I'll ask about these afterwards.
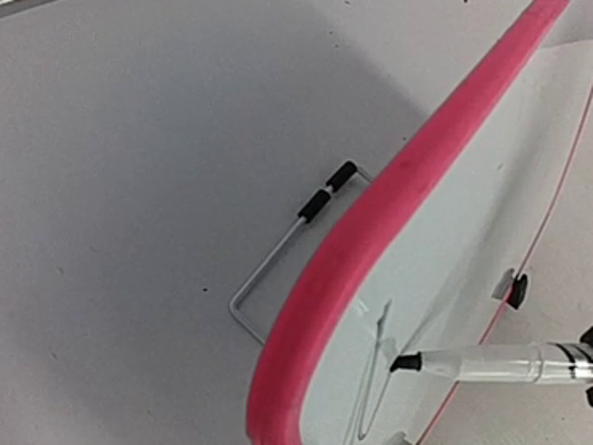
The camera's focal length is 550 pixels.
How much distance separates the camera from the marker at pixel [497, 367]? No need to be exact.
116 millimeters.
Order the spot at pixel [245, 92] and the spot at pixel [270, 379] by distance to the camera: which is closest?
The spot at pixel [270, 379].
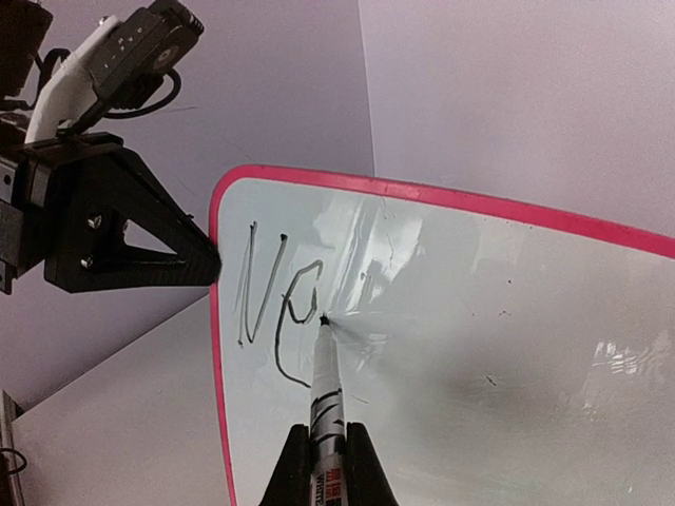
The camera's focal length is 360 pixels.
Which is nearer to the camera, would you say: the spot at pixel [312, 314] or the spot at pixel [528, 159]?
The spot at pixel [312, 314].
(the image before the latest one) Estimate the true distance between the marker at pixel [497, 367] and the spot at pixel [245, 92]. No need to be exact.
354 millimeters.
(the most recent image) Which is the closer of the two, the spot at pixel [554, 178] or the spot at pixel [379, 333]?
The spot at pixel [379, 333].
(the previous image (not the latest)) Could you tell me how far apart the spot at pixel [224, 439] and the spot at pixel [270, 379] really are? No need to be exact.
266 millimeters.
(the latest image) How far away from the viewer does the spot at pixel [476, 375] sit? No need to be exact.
115 millimeters.
